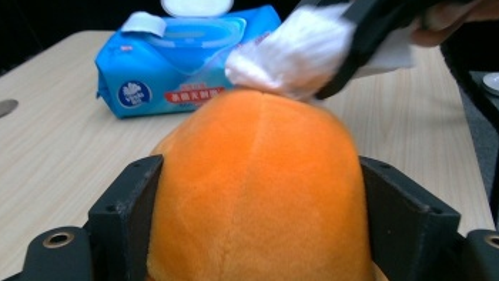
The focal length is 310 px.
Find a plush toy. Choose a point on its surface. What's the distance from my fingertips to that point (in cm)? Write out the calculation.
Where the fingertips would meet: pixel (255, 176), depth ≈ 11.4 cm
Plush toy: pixel (260, 261), depth ≈ 7.1 cm
Ahead = object depth - fingertip depth = 7.1 - 11.4 = -4.3 cm
Right of the fingertips ≈ -0.3 cm
Down from the fingertips ≈ 1.7 cm
Distance = √(ahead² + right² + down²) = √((-4.3)² + (-0.3)² + 1.7²) = 4.6 cm
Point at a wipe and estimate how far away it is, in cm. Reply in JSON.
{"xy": [285, 64], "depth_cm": 10.9}
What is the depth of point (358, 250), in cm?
8.1
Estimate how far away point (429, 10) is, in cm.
13.4
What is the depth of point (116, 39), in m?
0.318
